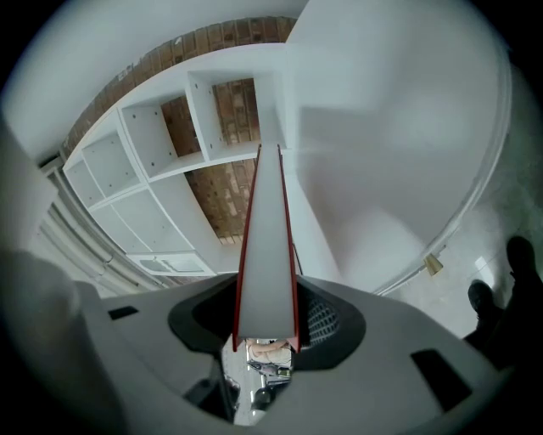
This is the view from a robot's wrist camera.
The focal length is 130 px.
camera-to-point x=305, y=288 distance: 7 centimeters
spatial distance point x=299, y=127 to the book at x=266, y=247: 29 centimeters
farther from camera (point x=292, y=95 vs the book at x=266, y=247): point x=292, y=95
